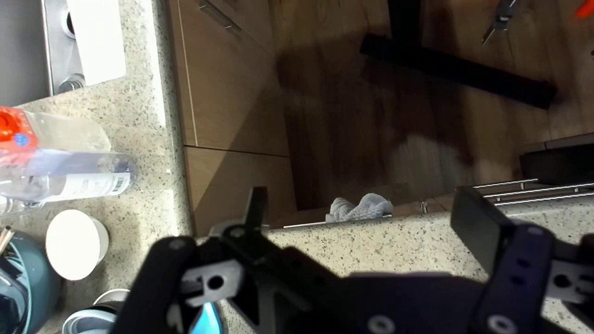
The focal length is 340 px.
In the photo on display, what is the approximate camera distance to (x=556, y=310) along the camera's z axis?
0.45 meters

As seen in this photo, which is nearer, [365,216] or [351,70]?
[365,216]

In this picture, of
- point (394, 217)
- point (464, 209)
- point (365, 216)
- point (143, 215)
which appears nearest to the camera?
point (464, 209)

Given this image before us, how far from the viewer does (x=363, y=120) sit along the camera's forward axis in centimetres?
131.0

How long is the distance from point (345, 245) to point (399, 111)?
2.814ft

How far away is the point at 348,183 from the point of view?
1.32 meters

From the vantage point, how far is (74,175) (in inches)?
20.43

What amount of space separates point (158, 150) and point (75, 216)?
0.641 ft

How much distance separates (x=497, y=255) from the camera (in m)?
0.12

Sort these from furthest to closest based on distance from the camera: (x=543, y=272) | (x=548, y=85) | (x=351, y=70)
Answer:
(x=351, y=70)
(x=548, y=85)
(x=543, y=272)

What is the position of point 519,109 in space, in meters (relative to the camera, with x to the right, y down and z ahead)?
(0.741, -0.195, 1.143)

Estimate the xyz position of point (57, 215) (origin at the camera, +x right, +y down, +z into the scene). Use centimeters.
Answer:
(-49.3, 9.7, 69.4)

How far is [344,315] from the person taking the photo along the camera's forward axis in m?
0.07

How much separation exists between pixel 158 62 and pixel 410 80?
925 mm

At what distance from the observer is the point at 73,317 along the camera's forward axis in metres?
0.59

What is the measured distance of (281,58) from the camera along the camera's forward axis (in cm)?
141.2

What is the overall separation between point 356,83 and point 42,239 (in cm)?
108.1

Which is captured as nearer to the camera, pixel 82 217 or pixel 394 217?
pixel 394 217

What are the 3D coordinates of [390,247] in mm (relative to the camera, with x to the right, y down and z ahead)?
(139, 121, 517)

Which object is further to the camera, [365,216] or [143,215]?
[143,215]

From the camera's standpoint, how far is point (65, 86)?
0.88m

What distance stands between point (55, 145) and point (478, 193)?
622mm

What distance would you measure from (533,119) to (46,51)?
1463 mm
